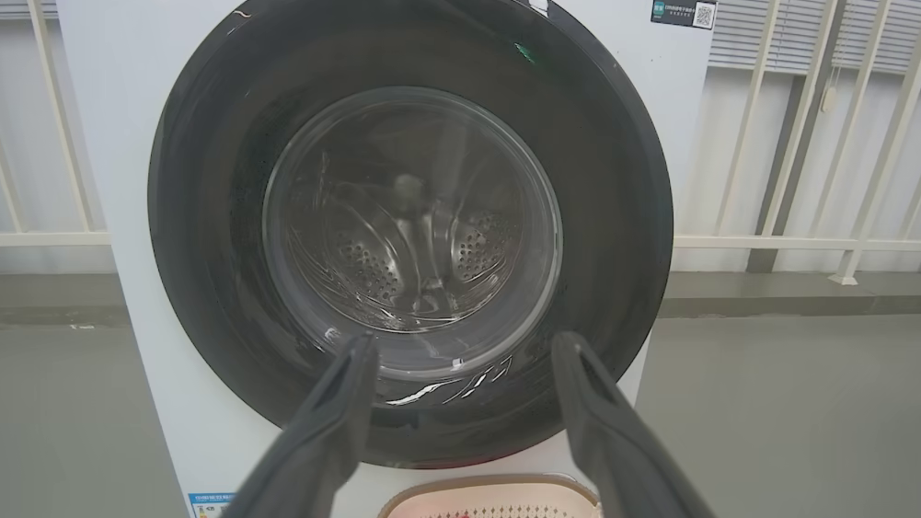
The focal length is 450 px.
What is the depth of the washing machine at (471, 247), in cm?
45.2
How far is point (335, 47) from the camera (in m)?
0.373
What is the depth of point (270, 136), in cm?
40.7
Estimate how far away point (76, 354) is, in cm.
96.2
